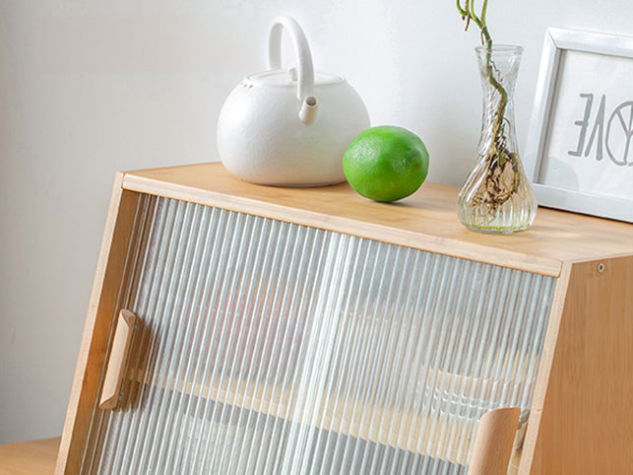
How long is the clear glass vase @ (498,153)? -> It's about 0.13m long.
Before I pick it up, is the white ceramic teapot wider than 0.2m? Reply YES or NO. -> NO
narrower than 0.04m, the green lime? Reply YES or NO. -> NO
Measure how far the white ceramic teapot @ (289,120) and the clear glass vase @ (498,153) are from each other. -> Close to 0.19m.
